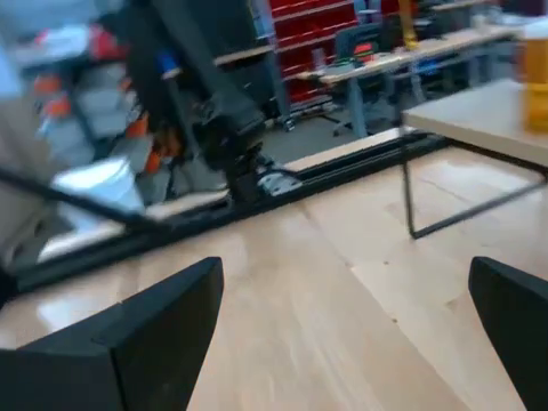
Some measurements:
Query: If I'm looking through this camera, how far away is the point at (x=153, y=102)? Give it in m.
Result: 3.658 metres, roughly.
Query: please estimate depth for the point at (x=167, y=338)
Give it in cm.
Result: About 7.7 centimetres from the camera.
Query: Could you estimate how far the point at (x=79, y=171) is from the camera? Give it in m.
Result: I'd estimate 2.182 metres.
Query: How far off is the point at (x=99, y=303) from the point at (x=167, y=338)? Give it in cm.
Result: I'd say 44.3 centimetres.
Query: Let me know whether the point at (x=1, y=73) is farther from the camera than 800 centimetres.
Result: no
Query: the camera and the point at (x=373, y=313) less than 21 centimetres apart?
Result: no
